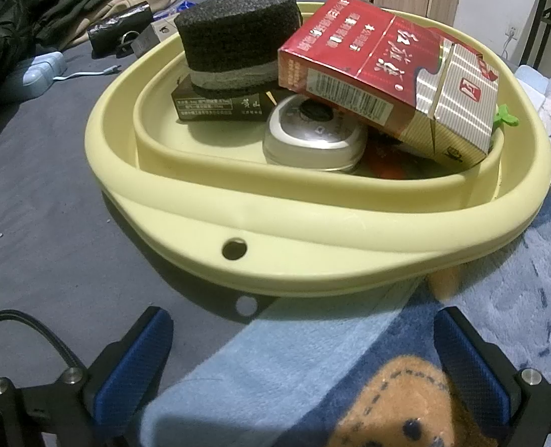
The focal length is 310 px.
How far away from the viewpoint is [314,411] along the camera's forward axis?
8.5 centimetres

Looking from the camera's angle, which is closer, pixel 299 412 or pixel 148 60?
pixel 299 412

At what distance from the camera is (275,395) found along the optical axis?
0.089 m

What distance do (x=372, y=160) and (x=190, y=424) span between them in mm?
130

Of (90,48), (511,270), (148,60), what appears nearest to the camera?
(511,270)

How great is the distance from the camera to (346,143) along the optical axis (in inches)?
4.66

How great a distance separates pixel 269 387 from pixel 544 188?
0.438 feet

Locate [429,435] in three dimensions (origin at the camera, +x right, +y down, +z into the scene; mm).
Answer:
(50, 73, 75)

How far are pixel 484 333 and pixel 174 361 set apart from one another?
11.9cm

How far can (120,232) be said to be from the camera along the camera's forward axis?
136mm

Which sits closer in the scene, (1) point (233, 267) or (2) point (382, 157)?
(1) point (233, 267)

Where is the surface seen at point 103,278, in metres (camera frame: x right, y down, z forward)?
(-0.078, 0.025, 0.120)

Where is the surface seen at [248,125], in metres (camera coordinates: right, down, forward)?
(-0.017, -0.060, 0.180)

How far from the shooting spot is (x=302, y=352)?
0.098m

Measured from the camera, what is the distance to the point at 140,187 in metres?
0.106

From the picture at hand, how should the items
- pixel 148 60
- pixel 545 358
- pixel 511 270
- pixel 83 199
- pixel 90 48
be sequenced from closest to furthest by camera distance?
pixel 545 358 < pixel 511 270 < pixel 83 199 < pixel 148 60 < pixel 90 48

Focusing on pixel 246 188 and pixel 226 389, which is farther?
pixel 246 188

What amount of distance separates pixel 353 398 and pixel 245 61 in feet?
0.487

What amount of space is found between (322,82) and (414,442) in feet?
0.443

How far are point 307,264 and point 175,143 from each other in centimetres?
12.9

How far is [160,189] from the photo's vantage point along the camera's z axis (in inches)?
4.07

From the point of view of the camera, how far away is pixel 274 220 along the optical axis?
0.301 ft

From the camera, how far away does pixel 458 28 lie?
138.2 cm
